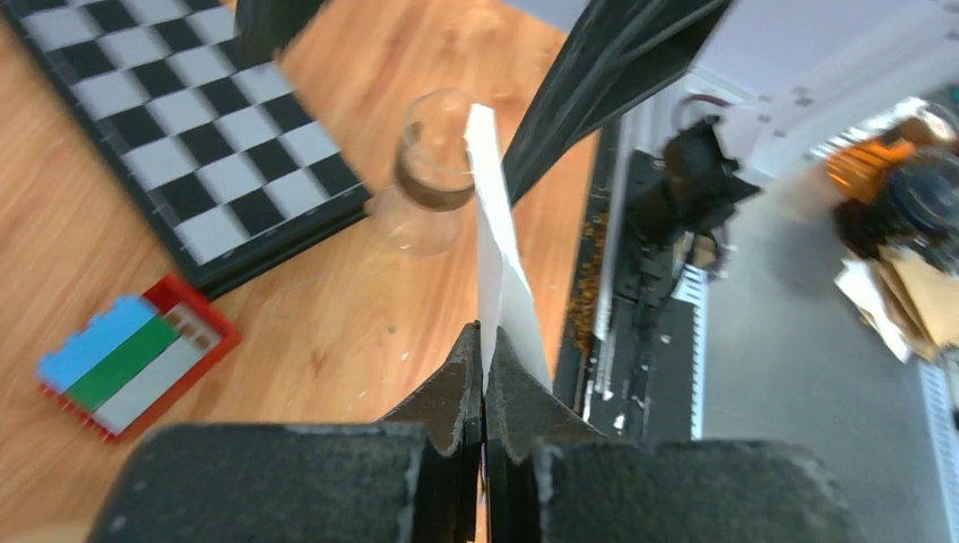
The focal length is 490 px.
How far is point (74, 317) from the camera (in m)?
0.349
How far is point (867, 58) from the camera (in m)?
0.340
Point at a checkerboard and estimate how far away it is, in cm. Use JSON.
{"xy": [234, 174], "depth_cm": 38.9}
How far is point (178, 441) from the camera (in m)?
0.034
